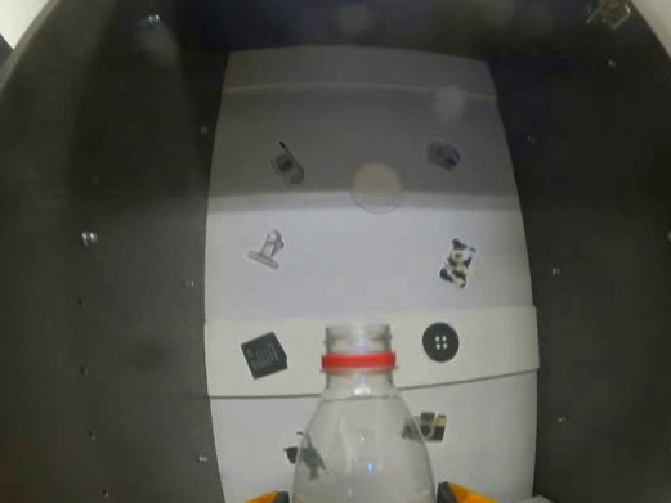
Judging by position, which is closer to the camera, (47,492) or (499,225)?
(47,492)

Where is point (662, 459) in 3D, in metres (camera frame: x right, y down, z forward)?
(0.223, 0.156, 0.177)

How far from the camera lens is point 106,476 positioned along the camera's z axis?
13.3cm

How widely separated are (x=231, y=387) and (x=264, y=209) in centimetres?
19.5

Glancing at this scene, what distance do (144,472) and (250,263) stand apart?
0.241m

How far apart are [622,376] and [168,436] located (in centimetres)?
32.9

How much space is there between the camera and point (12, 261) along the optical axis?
4.14 inches

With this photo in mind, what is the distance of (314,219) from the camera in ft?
1.305

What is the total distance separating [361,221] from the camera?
400mm

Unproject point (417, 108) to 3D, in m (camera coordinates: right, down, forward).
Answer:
(0.092, -0.190, 0.444)

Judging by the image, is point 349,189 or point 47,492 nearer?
point 47,492

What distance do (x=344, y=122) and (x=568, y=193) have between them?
0.247 metres

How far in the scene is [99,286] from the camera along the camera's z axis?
0.168m

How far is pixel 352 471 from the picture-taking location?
0.383 feet

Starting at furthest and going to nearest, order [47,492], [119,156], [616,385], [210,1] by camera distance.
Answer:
1. [210,1]
2. [616,385]
3. [119,156]
4. [47,492]

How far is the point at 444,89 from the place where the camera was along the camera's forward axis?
454 millimetres

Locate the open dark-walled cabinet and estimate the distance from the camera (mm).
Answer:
(83, 338), 147 mm

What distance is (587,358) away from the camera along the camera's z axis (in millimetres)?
290
